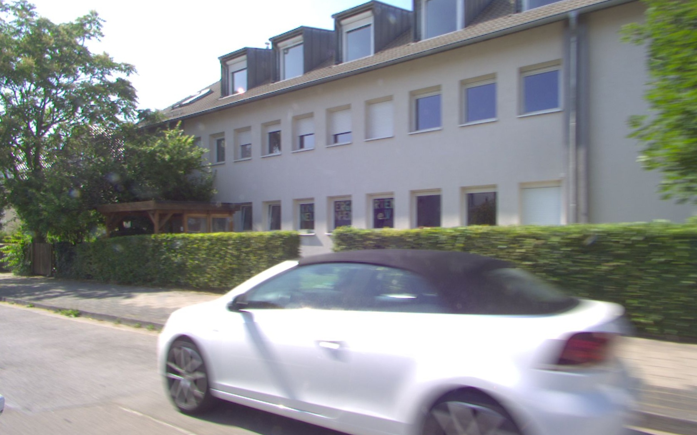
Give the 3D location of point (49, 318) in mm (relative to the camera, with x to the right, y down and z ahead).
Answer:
(-5973, 1952, 8390)

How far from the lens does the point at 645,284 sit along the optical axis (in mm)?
5180

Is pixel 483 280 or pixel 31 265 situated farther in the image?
pixel 31 265

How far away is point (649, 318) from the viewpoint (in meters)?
5.19

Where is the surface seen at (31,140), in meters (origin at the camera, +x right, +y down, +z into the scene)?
(-12.25, -2.85, 16.58)

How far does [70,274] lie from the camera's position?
1542 cm

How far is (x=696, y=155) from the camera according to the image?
5.78 meters

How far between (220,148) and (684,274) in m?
17.8

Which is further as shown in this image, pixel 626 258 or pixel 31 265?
pixel 31 265

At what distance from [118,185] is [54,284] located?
12.8 ft

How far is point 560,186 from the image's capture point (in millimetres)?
10595

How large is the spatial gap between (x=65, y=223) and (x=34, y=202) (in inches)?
75.2

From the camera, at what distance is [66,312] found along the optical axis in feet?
29.3

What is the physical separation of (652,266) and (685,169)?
223 cm

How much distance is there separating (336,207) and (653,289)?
11.0m

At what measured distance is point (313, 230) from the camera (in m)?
16.4

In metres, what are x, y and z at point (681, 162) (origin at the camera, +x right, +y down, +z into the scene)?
(5.02, -0.81, 6.00)

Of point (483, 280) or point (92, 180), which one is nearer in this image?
point (483, 280)

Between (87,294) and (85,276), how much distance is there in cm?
399

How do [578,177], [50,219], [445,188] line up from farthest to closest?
[50,219], [445,188], [578,177]

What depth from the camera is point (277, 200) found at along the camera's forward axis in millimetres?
16164

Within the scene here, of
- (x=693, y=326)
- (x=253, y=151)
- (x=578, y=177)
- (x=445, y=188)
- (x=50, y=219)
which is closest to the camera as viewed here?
(x=693, y=326)

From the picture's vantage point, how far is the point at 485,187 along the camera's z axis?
1170 cm
